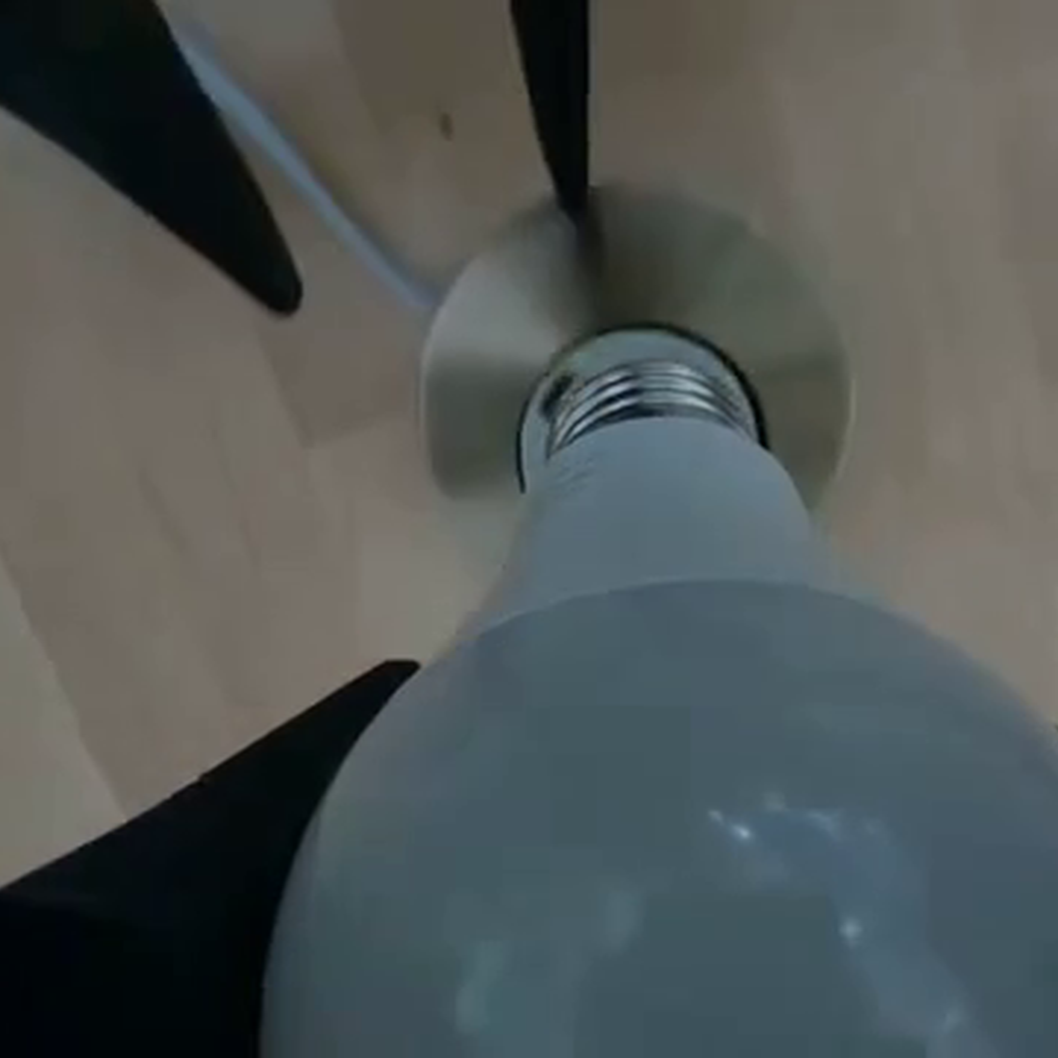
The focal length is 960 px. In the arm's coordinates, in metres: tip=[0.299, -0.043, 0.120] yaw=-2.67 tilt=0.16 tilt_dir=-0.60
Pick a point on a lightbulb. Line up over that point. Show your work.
Lightbulb: at (709, 765)
Where the gripper would land: (641, 496)
Gap right in the image ≈ 0.003 m
Gap up in the image ≈ 0.017 m (measured parallel to the ground, though from here the point appears below the landing spot)
Image right, in the arm's axes = (cos(yaw), sin(yaw)) = (cos(-2.67), sin(-2.67)) = (-0.891, -0.454)
Image up, in the arm's axes = (-sin(yaw), cos(yaw)) = (0.454, -0.891)
Move = gap right × image right + gap up × image up = 0.003 × (-0.891, -0.454) + 0.017 × (0.454, -0.891) = (0.005, -0.017) m
New position = tip + move = (0.299, -0.043) + (0.005, -0.017) = (0.304, -0.060) m
Length of the move = √(0.005² + (-0.017)²) = 0.018 m
Lined up before moving (within 0.02 m)? 0.018 < 0.02, so yes
